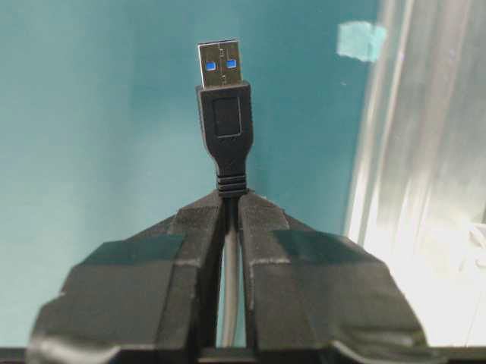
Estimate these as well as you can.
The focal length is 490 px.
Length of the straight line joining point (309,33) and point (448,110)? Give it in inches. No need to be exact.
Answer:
2 inches.
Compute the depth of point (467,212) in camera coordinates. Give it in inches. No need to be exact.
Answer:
7 inches.
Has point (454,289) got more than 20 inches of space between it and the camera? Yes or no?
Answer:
No.
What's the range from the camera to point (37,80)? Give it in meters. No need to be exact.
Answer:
0.18 meters.
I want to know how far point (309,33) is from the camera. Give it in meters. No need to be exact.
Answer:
0.18 meters.
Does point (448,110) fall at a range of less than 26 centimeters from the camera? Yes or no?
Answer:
Yes.
